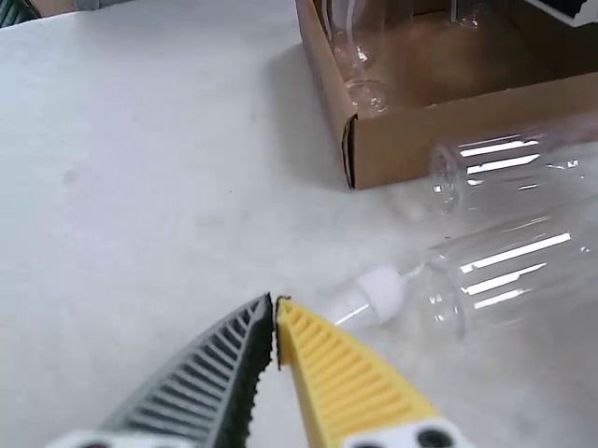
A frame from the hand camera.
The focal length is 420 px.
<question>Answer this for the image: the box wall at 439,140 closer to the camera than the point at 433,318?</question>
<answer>no</answer>
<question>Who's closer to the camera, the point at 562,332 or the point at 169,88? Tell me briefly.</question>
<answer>The point at 562,332, by the look of it.</answer>
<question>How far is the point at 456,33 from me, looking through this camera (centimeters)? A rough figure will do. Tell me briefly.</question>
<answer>It's 37 centimeters away.</answer>
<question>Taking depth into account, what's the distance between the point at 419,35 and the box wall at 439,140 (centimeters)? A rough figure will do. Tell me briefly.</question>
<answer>Roughly 16 centimeters in a straight line.</answer>
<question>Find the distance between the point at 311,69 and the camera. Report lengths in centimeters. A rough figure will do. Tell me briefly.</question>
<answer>The camera is 34 centimeters from the point at 311,69.</answer>
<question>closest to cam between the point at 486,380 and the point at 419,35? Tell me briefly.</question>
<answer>That's the point at 486,380.</answer>
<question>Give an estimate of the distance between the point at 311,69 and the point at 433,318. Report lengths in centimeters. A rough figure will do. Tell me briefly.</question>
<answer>That's roughly 22 centimeters.</answer>
